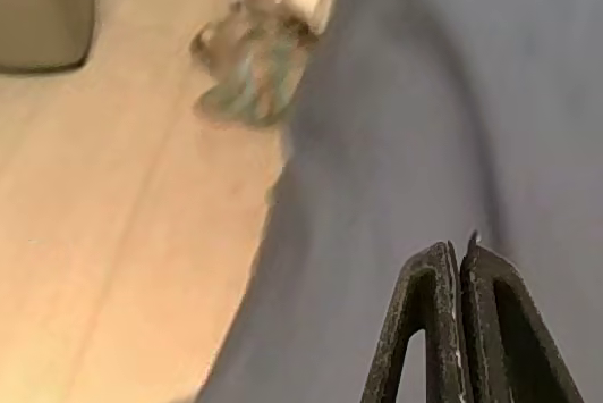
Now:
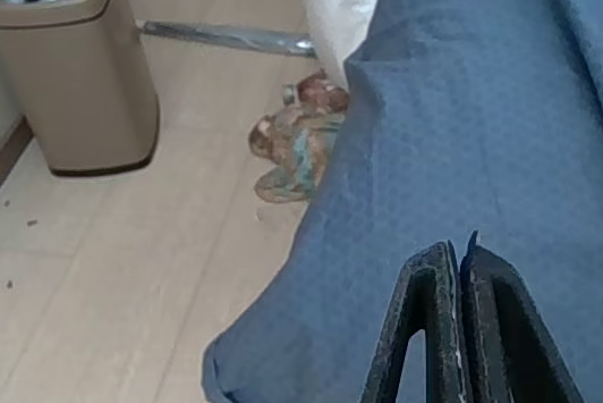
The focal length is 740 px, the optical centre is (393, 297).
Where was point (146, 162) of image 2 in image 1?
[81, 64]
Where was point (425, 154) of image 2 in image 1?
[344, 316]
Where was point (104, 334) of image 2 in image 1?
[36, 259]
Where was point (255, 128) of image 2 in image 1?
[198, 36]
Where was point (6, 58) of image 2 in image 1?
out of view
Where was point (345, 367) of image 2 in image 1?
out of view
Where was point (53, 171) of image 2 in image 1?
out of view
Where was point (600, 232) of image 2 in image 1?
out of view
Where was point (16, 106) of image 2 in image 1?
out of view
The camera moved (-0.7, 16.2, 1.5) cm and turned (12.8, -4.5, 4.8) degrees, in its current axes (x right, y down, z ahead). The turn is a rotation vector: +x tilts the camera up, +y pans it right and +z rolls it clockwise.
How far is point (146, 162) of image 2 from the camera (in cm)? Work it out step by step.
Same point in image 1: (81, 64)
Lens distortion: small
With the camera's turn undone = (81, 64) rotated by (-12.8, 4.5, -4.8) degrees = (148, 263)
Shift in y = 263 - 162 = 101 px
Pixels from centre = 263 - 297 = -34 px
Depth = (focal length * move down - pixels from centre * move ahead) / shift = (740 * 16.2 - (-34) * 1.5) / 101 = (11988 - (-51)) / 101 = 12039 / 101 = 119.2 cm
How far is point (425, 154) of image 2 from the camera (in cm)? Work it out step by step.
Same point in image 1: (344, 316)
Lens distortion: small
With the camera's turn undone = (344, 316) rotated by (-12.8, 4.5, -4.8) degrees = (411, 487)
Shift in y = 487 - 154 = 333 px
Pixels from centre = 487 - 297 = 190 px
Depth = (focal length * move down - pixels from centre * move ahead) / shift = (740 * 16.2 - 190 * 1.5) / 333 = (11988 - 285) / 333 = 11703 / 333 = 35.1 cm
